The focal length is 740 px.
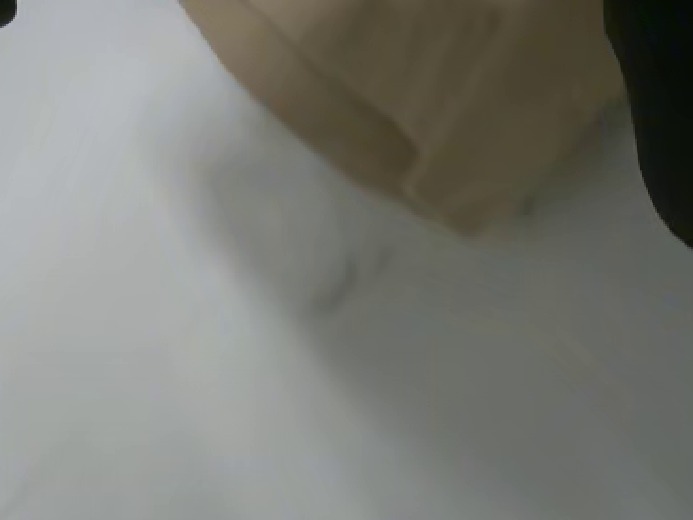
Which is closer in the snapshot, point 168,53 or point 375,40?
point 375,40

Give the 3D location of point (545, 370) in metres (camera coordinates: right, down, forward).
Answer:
(0.043, 0.024, 0.169)

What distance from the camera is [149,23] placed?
316 millimetres

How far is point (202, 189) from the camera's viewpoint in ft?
0.82

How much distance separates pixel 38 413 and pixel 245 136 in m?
0.12

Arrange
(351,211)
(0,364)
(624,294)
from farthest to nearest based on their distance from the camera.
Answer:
(0,364), (351,211), (624,294)

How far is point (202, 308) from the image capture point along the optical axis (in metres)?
0.23

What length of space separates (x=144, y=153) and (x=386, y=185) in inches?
4.57

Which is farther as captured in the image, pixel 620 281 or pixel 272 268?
pixel 272 268

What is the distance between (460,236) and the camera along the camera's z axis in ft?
0.62

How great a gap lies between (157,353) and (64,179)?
0.11 m

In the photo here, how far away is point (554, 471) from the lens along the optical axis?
161 mm

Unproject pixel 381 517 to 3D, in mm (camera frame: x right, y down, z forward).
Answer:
(7, 59, 177)

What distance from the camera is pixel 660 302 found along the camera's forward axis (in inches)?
6.36

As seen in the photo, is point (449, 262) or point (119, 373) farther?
point (119, 373)

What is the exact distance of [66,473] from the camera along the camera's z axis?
23.9cm

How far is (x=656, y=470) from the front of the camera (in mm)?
152

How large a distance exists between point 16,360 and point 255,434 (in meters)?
0.13

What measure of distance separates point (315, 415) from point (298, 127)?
0.299ft

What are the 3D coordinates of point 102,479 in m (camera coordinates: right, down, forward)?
(-0.076, 0.068, 0.229)

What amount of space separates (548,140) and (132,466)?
0.15 meters

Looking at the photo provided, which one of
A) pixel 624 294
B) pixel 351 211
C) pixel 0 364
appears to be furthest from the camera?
pixel 0 364

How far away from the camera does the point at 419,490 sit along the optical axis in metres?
0.17
